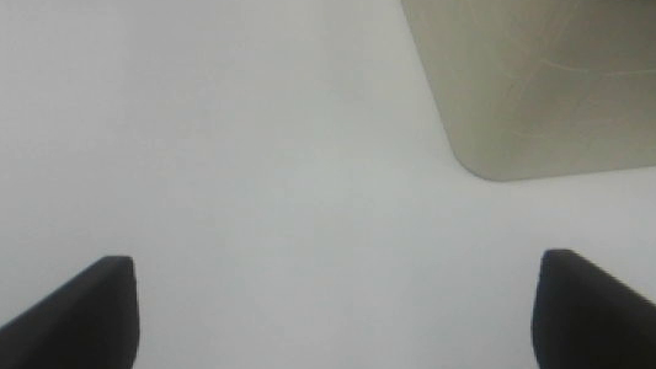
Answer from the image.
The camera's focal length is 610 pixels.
Which side of the fingers is the beige bin @ 555,48 on, and how far over (m)? Answer in a sentence.
That's 0.113 meters right.
How far away from the viewer does the beige bin @ 555,48 sit (m)? Tell me briefly.
Estimated at 0.304 meters.
In the wrist camera, up or down from the end effector centerline, how far is the beige bin @ 555,48 (m)? Answer in a sentence.
Moving 0.005 meters up aligns it.
